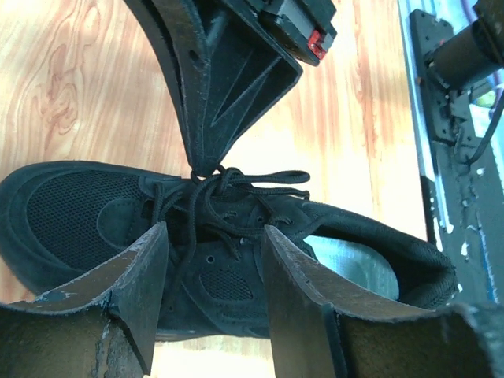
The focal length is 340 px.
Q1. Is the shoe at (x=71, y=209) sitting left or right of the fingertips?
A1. Left, I think.

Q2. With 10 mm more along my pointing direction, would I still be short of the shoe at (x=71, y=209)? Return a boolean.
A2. True

